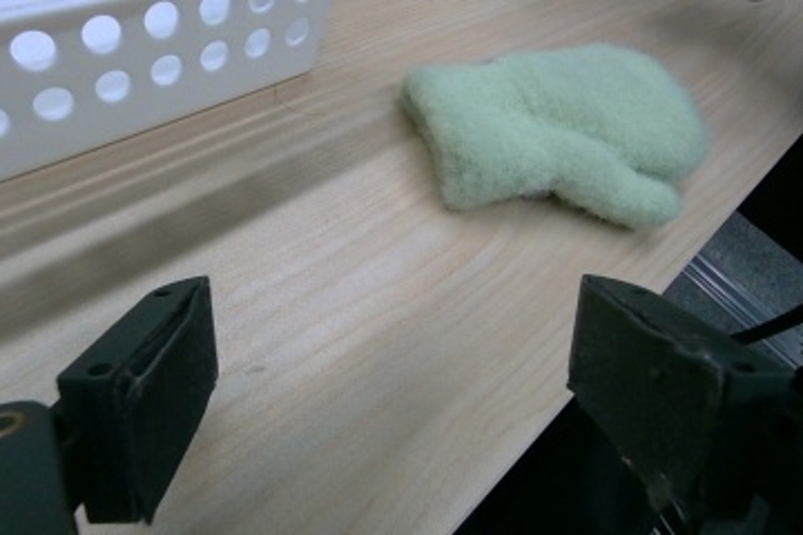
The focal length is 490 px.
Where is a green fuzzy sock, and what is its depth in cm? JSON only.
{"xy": [572, 121], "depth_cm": 16.7}
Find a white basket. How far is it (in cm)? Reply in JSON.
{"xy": [27, 83], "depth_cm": 10.9}
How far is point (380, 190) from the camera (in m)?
0.157
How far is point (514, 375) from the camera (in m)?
0.136
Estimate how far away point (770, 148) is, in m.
0.227
